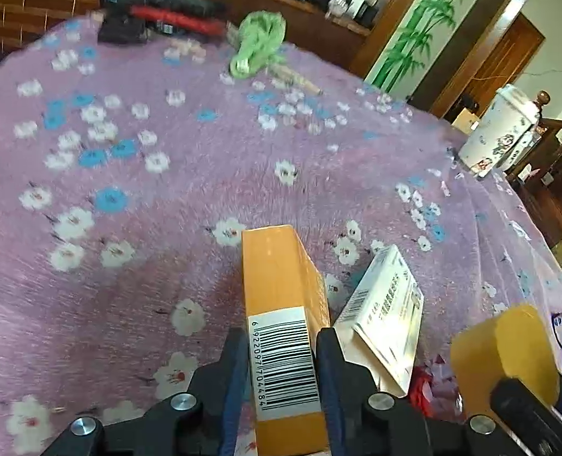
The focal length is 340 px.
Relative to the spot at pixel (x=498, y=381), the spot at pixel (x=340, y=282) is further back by 4.4 inches.
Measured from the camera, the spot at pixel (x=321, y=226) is 10.1 inches away.
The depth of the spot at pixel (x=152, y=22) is 14.7 inches.
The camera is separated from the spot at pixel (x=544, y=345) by 5.2 inches.
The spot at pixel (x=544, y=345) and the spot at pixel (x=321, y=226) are 7.0 inches apart.
